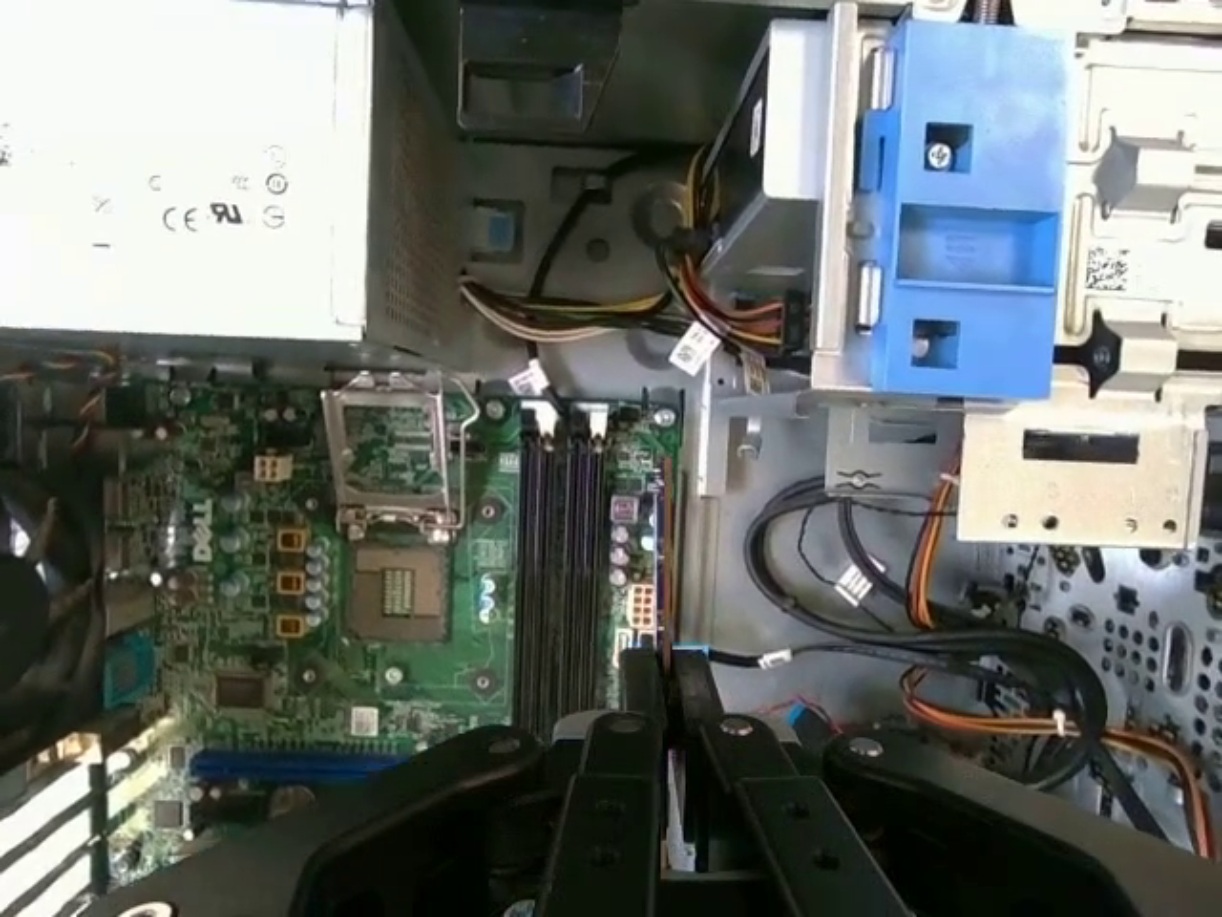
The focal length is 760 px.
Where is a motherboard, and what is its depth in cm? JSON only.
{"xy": [379, 572], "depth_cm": 32.0}
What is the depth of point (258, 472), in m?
0.31
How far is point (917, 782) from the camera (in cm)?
9.9
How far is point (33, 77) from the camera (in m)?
0.17
